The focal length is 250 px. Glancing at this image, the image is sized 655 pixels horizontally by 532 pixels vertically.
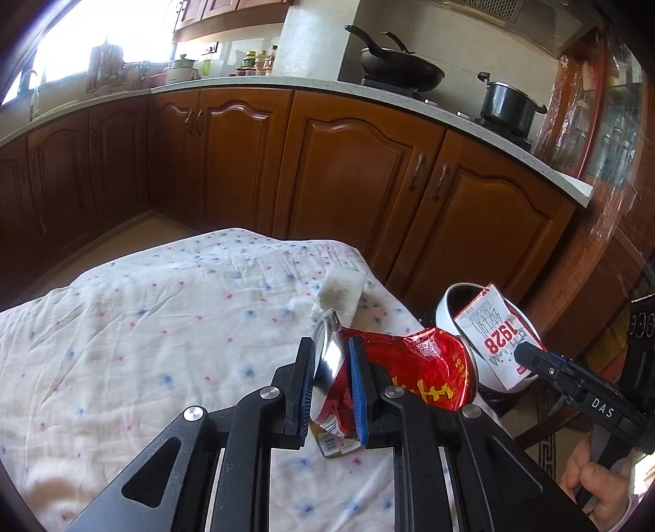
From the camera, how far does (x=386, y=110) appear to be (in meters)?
0.546

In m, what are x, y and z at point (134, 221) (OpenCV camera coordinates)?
(-1.108, -0.337, 1.088)

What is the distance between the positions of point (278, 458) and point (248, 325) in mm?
147

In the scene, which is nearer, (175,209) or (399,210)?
(399,210)

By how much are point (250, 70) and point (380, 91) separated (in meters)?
0.916

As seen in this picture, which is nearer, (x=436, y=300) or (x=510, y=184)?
(x=510, y=184)

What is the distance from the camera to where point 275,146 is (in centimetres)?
72.5

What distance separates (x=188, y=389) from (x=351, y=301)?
20.1 centimetres

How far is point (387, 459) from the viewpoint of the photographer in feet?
0.597

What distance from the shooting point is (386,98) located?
0.520 m

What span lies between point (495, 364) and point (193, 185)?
119.7cm

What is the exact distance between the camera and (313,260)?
1.258ft

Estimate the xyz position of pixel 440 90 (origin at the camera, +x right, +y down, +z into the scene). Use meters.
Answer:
(0.490, -0.857, 0.831)

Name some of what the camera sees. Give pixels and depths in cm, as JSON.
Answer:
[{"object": "crushed red drink can", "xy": [405, 368], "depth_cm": 12.2}, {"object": "dark pot", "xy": [510, 107], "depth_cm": 52.4}, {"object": "stained white sponge-like block", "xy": [340, 293], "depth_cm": 30.1}, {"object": "black wok", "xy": [401, 70], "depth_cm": 59.3}, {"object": "table run wooden kitchen cabinets", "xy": [348, 164], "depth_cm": 67.2}, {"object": "floral tablecloth", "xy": [143, 327], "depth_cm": 22.6}]

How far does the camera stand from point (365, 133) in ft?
1.979

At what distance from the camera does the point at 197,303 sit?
0.275m

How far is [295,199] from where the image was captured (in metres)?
0.804

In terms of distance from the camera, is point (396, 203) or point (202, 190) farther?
point (202, 190)
